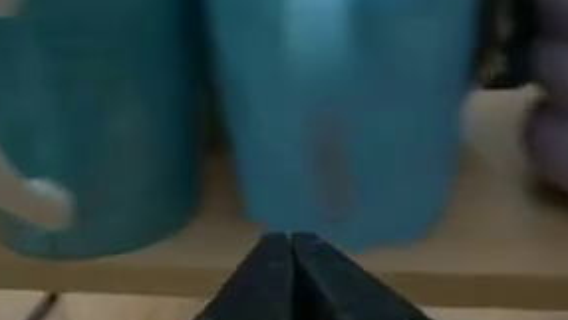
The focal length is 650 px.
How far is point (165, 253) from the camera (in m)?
0.214
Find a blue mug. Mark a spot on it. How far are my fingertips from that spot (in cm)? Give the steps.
Where the fingertips would meet: pixel (301, 270), depth: about 11.0 cm
Blue mug: pixel (346, 62), depth: about 17.1 cm
Ahead = object depth - fingertip depth = 17.1 - 11.0 = 6.1 cm
Right of the fingertips: about 1.8 cm
Down from the fingertips: about -4.4 cm
Straight-line distance = sqrt(ahead^2 + right^2 + down^2) = sqrt(6.1^2 + 1.8^2 + (-4.4)^2) = 7.7 cm
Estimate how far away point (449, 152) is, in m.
0.204
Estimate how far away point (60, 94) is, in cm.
19.0
